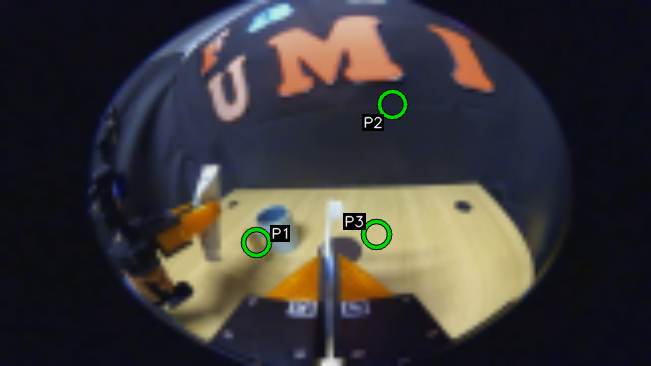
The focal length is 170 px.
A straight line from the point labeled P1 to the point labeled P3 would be 251 mm long.
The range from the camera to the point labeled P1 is 265 mm.
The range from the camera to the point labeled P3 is 337 mm.
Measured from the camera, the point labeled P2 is 344 mm away.
